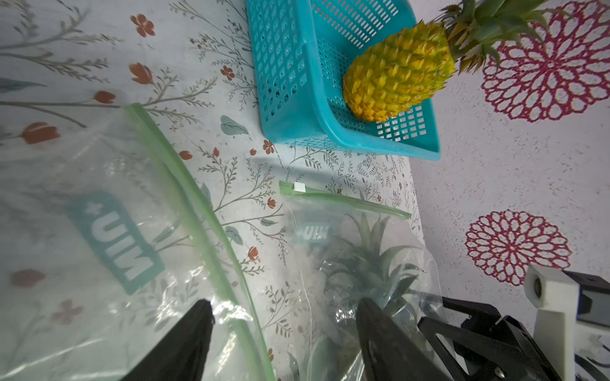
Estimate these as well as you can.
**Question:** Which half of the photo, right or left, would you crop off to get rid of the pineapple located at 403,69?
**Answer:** right

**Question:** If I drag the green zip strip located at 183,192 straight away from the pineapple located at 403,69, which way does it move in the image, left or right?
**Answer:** left

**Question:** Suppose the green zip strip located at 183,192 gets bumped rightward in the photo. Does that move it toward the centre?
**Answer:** yes

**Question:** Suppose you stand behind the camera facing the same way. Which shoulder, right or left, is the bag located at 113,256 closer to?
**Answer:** left

